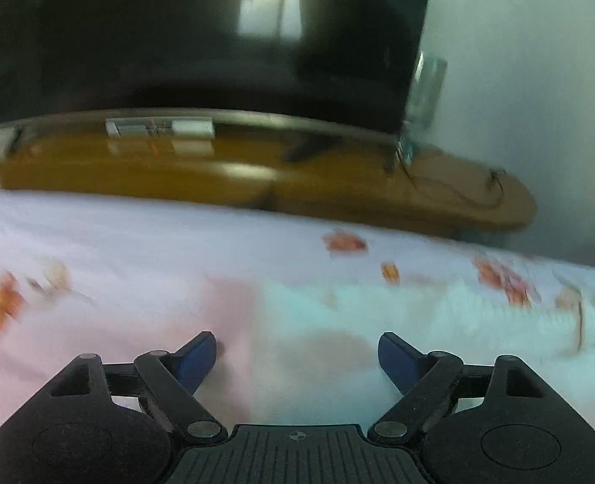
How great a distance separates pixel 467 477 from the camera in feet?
0.132

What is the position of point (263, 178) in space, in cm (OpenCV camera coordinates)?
(-5.6, -10.7, 52.7)

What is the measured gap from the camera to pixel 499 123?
78.7 cm

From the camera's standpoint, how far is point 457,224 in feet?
1.764

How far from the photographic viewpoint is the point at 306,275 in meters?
0.199

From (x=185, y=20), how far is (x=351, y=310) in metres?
0.629

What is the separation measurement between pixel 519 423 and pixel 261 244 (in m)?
0.189

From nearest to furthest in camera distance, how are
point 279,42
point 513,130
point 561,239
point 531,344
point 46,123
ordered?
point 531,344, point 279,42, point 46,123, point 513,130, point 561,239

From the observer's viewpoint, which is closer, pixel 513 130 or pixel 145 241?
pixel 145 241

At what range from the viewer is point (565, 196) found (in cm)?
87.1

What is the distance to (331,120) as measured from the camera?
0.615m

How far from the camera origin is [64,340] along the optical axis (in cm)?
12.7

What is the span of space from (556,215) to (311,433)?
51.35 inches

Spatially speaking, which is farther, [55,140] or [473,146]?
[473,146]

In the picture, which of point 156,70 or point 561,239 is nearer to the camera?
point 156,70

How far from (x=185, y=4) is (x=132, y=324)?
0.626 metres

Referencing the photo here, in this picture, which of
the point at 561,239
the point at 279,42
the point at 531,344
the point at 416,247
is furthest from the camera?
the point at 561,239

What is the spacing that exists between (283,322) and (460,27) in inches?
36.41

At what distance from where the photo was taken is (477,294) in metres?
0.206

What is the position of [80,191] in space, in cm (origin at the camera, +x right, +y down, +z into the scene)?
(-44.5, -11.1, 54.7)

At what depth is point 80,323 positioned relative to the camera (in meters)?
0.139

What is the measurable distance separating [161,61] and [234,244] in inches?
21.85

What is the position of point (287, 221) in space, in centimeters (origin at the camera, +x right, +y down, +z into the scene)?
(-0.8, -1.6, 25.1)
